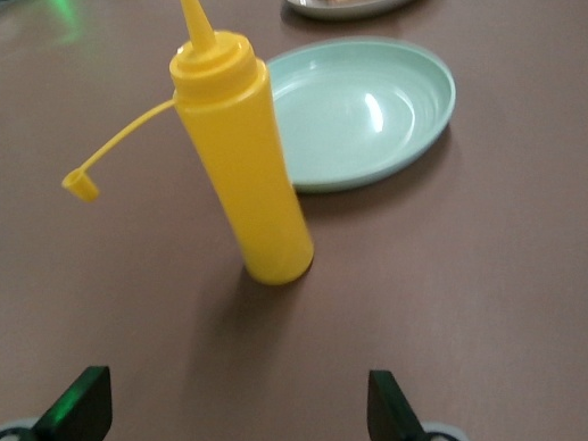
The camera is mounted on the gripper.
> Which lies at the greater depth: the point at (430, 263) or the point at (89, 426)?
The point at (430, 263) is deeper.
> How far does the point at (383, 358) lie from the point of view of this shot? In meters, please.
I'd say 0.238 meters.
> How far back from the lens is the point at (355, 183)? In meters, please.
About 0.311 meters.
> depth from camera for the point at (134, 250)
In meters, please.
I'd say 0.327 meters.
